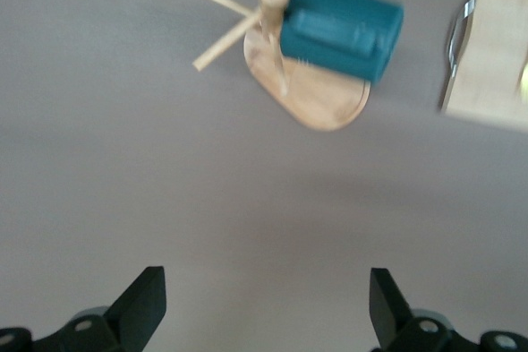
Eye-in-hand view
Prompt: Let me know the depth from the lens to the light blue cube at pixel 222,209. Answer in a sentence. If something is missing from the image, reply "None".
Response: None

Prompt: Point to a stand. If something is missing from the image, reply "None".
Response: 313,94

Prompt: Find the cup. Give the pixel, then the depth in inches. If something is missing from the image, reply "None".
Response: 344,26, 11.2 inches

